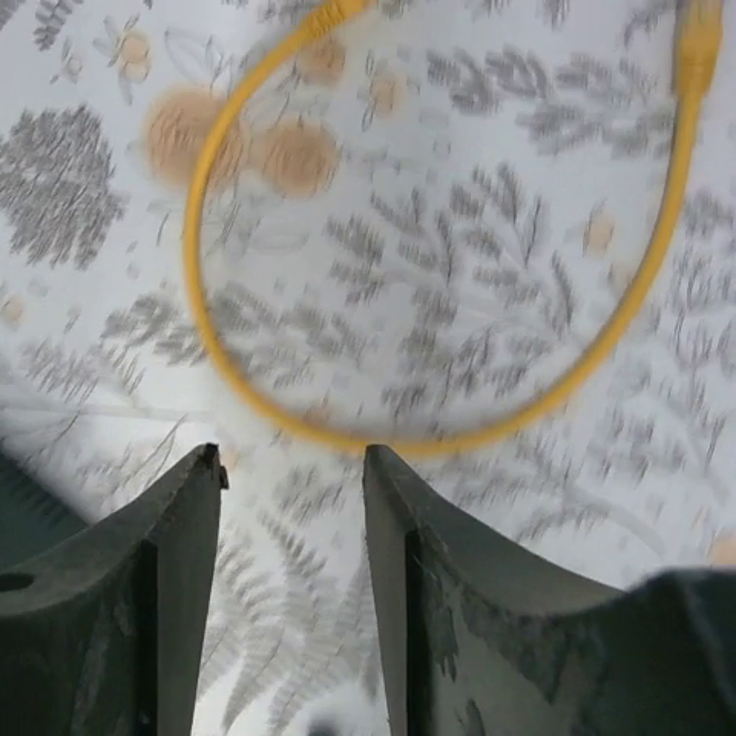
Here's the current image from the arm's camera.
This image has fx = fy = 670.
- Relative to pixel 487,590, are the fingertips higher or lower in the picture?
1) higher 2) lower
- 1)
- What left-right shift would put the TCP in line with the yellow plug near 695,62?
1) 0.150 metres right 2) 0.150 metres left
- 1)
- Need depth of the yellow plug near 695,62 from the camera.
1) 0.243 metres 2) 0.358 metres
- 1)
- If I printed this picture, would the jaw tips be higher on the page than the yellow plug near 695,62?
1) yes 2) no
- 2)
